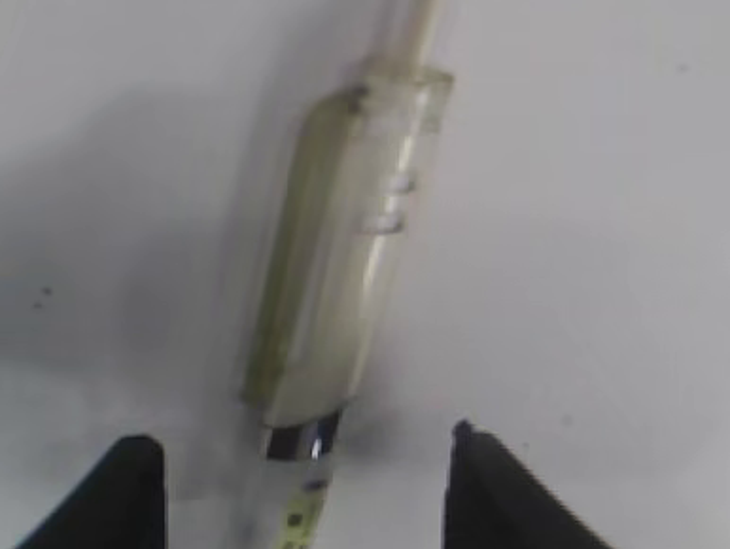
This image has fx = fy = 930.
Q1. The pen seen at [318, 383] is how far from the camera?
A1. 117 mm

Q2. Depth order question: does point [405, 428] come after point [48, 129] going away from the camera?
A2. Yes

Q3. I'm trying to figure out if point [719, 468] or point [146, 500] is closer to the camera. Which?
A3. Point [146, 500]

Q4. I want to know how far point [52, 351] is from the pen seen at [318, 383].
A4. 36 mm

Q5. At what distance from the camera does point [606, 118] appear?
A5. 117 mm

Q6. Report the depth value at point [52, 351].
A6. 120 mm

Q7. need distance point [146, 500] to point [719, 468]
A7. 82 mm

